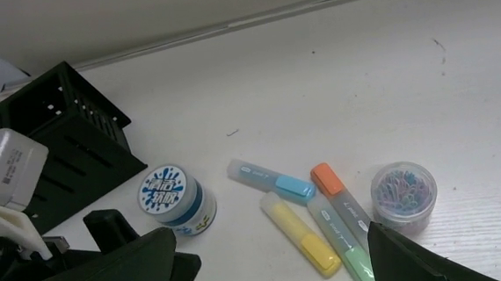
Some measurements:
tcp to the green marker at (338, 235) along the approach axis, how far
Give it in centimetres. No need to be exact. Answer: 11 cm
how far in front of the tool tip is the black organizer at (79, 158), along the approach
Give it in centimetres. No need to be exact. Answer: 22 cm
does the gripper need to shift left to line up with the black organizer at (79, 158) Answer: yes
How far should the hand move laterally to line up with the green marker at (338, 235) in centimetres? No need to be exact. Answer: right by 6 cm
